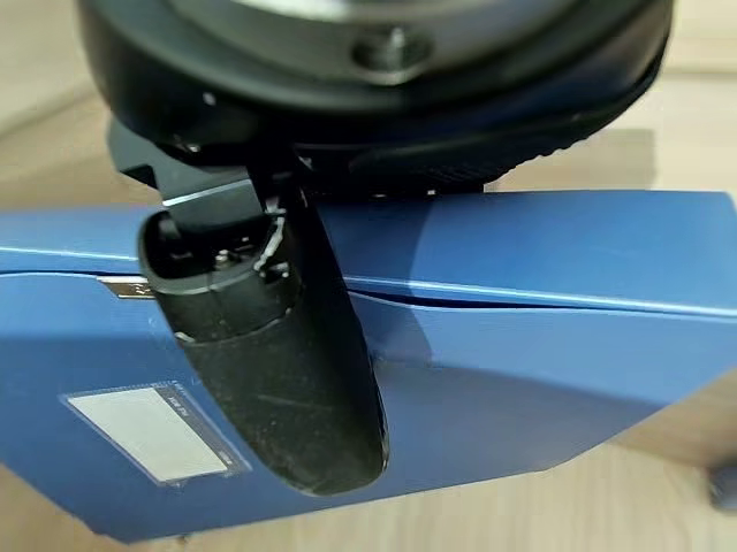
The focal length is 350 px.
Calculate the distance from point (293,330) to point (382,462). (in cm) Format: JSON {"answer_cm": 4.9}
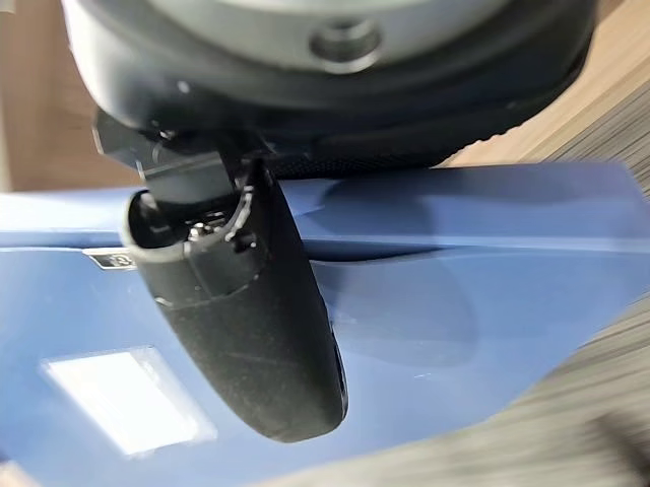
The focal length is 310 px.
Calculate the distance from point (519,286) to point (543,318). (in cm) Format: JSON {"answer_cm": 2.3}
